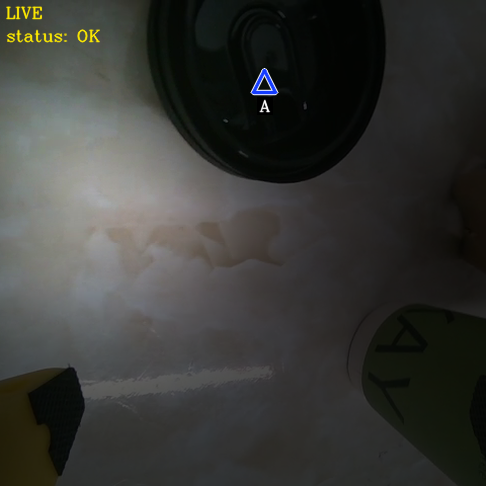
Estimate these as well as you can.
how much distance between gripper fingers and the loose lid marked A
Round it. 11 centimeters.
